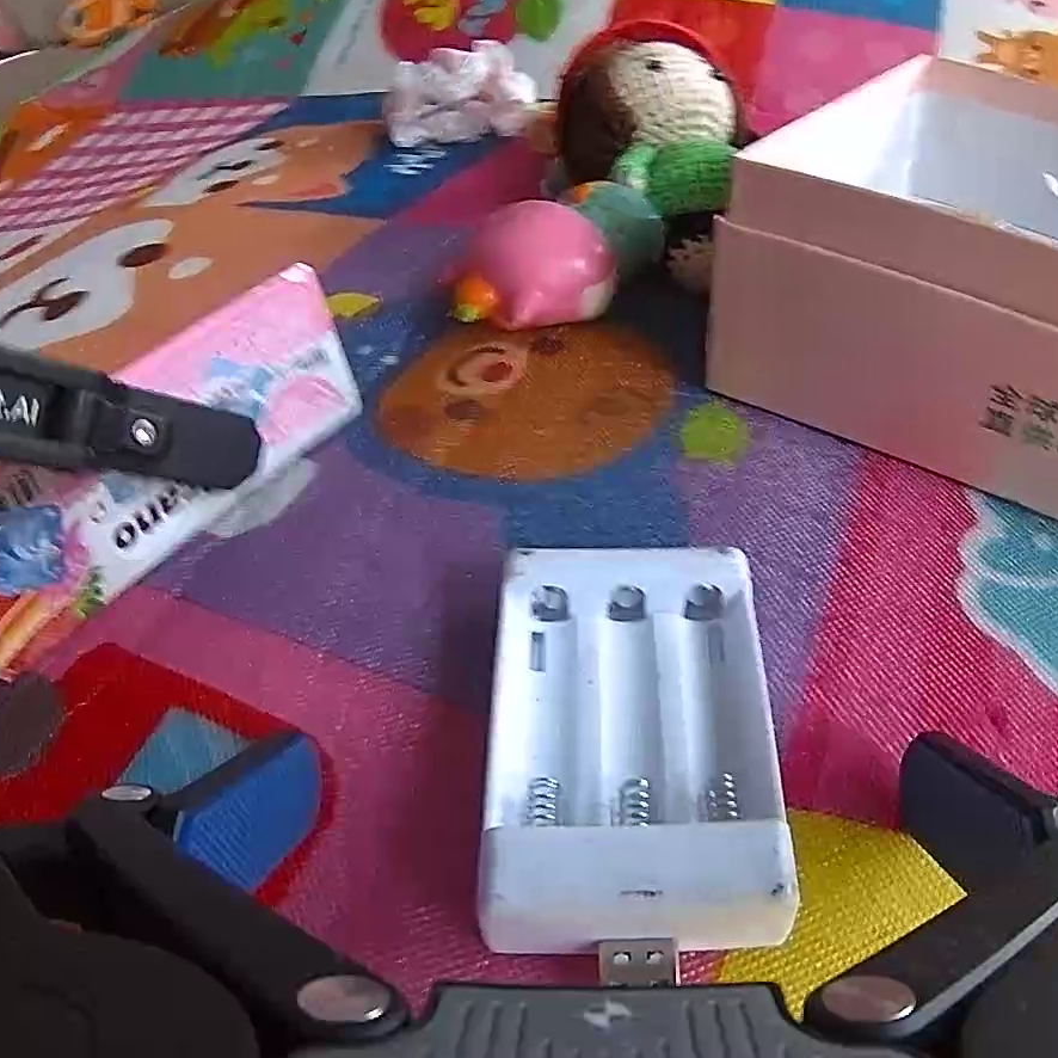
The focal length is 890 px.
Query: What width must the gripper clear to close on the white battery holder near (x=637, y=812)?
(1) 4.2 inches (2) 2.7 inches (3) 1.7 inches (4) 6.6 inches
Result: 3
